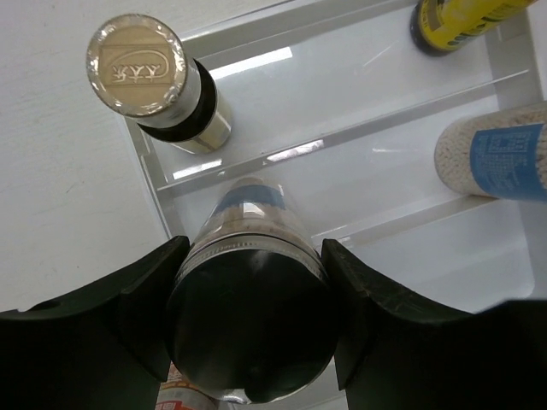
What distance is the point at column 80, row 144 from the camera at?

About 9.8 in from the camera.

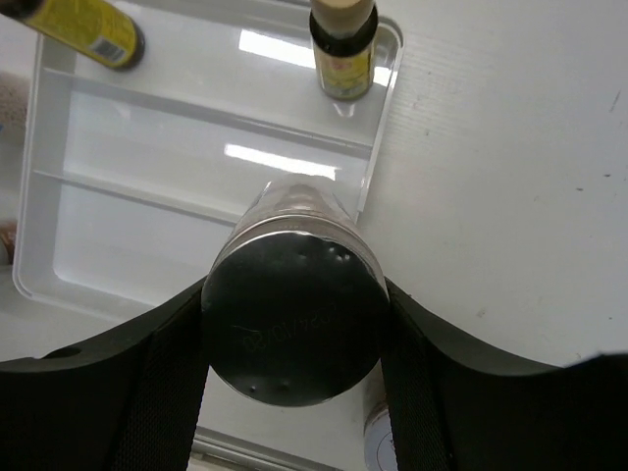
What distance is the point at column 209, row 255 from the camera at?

About 13.3 in from the camera.

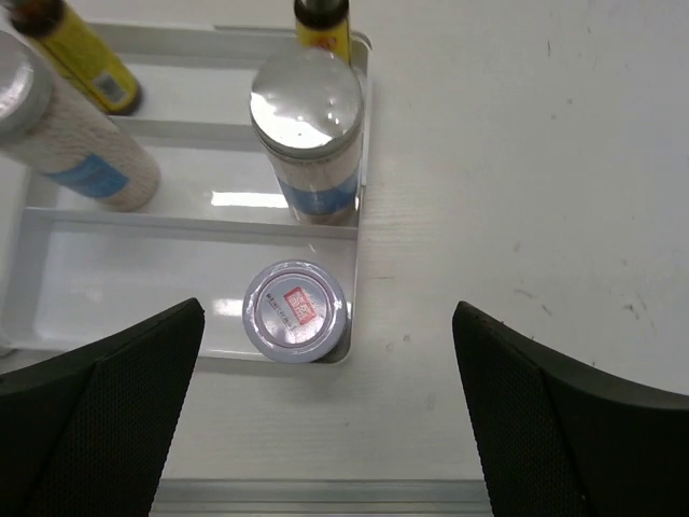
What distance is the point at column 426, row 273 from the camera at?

About 13.7 in from the camera.

